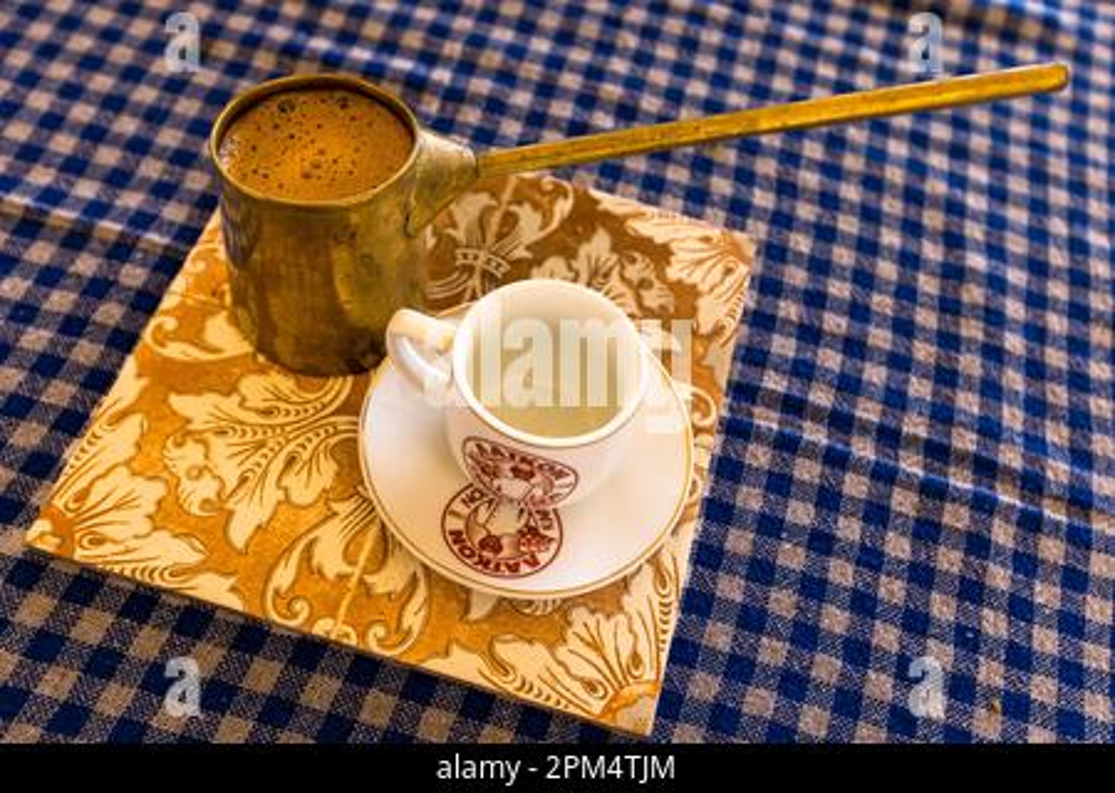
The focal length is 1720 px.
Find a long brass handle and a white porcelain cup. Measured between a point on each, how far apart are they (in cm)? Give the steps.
Long brass handle: pixel (776, 120), depth ≈ 55.5 cm
White porcelain cup: pixel (529, 387), depth ≈ 59.7 cm
Gap in the image plane ≈ 11.8 cm
Depth gap = 59.7 - 55.5 = 4.2 cm
Straight-line distance = √(gap in the image plane² + depth gap²) = √(11.8² + 4.2²) = 12.5 cm
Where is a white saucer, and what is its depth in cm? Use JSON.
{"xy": [578, 526], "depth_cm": 58.2}
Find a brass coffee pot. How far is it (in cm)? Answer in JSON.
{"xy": [382, 229], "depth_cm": 56.3}
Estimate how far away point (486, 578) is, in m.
0.567
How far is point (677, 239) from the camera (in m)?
0.676
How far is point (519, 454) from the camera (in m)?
0.547
